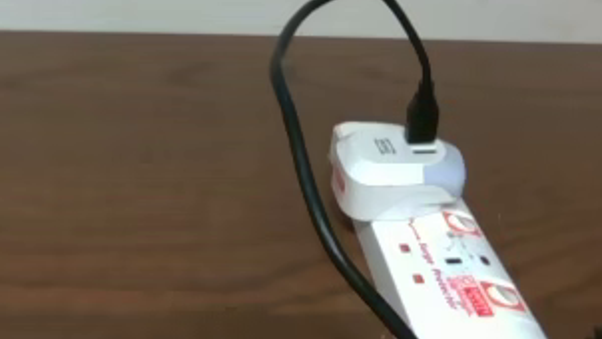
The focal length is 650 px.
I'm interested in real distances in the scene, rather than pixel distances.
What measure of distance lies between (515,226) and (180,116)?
24.3cm

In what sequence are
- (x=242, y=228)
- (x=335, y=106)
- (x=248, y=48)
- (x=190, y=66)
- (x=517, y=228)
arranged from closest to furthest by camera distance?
(x=242, y=228) < (x=517, y=228) < (x=335, y=106) < (x=190, y=66) < (x=248, y=48)

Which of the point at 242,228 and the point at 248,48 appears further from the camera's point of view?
the point at 248,48

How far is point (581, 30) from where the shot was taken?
2.190 ft

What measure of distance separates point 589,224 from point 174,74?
0.328 metres

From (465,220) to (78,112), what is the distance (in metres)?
0.286

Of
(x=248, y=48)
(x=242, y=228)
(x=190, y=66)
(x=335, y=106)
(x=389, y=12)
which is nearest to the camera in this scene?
(x=242, y=228)

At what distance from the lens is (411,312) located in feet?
0.987

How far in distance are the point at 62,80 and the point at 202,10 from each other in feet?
0.499

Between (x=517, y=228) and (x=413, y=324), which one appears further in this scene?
(x=517, y=228)

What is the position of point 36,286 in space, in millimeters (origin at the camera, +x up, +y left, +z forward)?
(-59, 134, 324)

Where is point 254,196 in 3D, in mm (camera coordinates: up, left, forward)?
(-16, 30, 403)

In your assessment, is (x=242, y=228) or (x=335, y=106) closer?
(x=242, y=228)

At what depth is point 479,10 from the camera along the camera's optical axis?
638 mm

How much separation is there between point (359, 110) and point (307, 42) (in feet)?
0.440

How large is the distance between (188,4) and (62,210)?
28.1 cm

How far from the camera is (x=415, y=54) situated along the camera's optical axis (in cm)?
60.6

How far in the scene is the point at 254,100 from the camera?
0.506m

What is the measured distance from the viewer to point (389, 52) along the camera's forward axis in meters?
0.606

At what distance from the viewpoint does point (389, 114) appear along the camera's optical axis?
504 mm

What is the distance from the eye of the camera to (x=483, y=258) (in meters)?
0.335

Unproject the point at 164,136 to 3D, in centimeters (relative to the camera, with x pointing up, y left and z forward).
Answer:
(2.4, 9.7, 45.3)

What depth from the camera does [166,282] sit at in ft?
1.099
